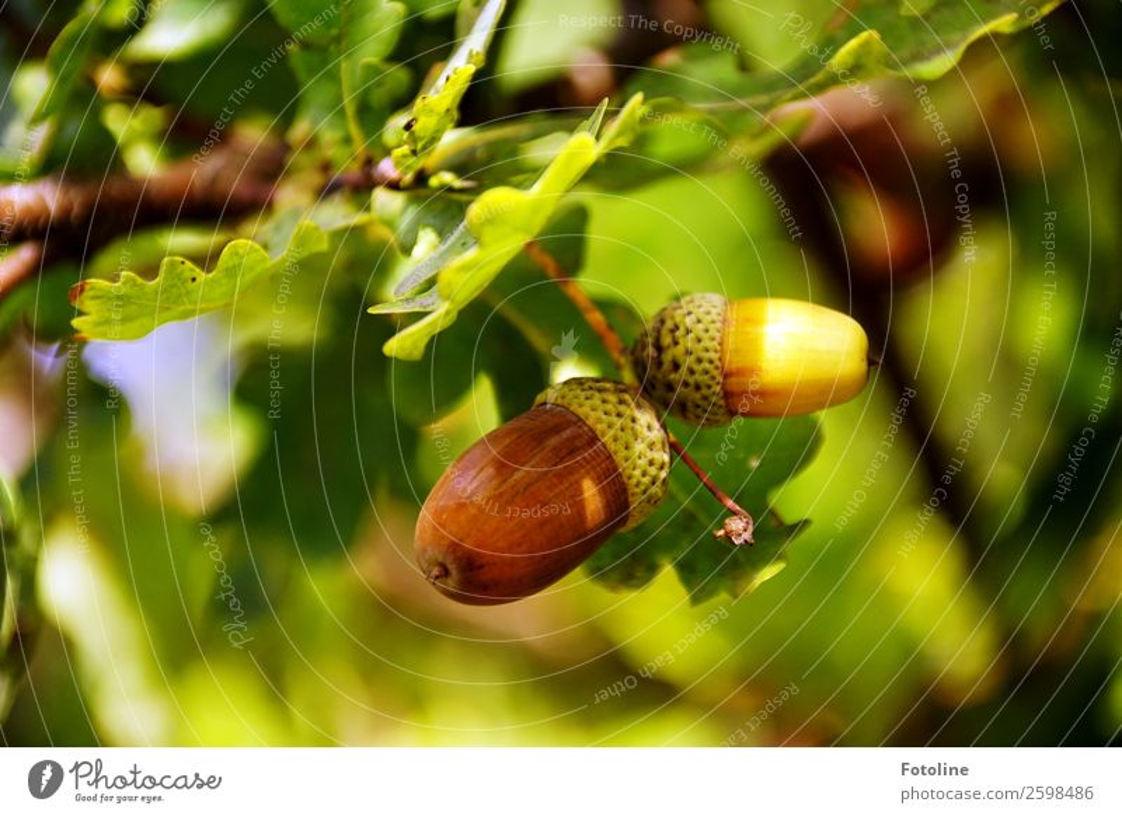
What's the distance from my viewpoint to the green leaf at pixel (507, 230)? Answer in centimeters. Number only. 14.9
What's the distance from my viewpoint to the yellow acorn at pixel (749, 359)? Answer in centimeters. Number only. 17.3
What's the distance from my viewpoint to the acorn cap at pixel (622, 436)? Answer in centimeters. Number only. 17.3
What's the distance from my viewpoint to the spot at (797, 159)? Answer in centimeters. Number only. 19.6
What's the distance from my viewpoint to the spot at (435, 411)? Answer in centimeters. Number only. 19.2
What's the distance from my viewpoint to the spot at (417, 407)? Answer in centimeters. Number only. 19.3
